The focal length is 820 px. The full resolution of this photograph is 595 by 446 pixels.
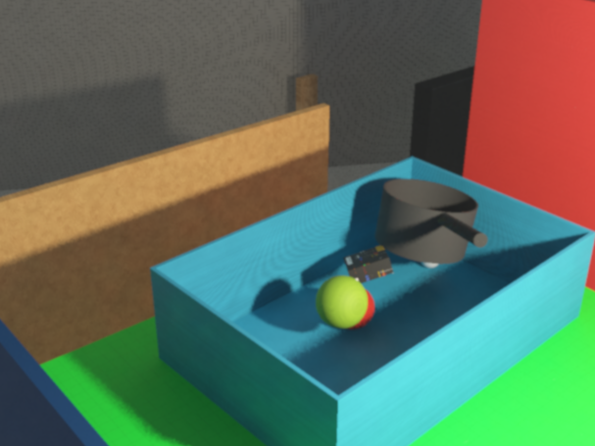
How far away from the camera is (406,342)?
1341 mm

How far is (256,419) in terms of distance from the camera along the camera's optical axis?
3.742 ft

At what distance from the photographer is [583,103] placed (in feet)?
5.08

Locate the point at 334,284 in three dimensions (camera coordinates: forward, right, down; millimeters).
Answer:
(1264, 58, 96)

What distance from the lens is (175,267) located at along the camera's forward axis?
4.127 ft

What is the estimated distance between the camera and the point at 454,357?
1.14 meters

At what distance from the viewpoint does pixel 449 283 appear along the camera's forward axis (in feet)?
4.90

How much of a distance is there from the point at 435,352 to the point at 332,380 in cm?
22.0

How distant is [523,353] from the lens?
1303 millimetres

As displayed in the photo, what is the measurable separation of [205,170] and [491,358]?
2.641 ft

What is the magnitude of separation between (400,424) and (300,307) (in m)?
0.38

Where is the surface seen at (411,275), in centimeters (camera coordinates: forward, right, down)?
(151.7, 21.3, 9.9)

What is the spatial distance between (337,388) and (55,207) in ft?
2.24

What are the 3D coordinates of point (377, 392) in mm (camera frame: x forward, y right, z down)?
(1030, 102, 215)

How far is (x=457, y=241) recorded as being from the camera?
138.5 centimetres

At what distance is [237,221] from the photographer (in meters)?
1.89

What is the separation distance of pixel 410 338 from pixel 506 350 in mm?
168
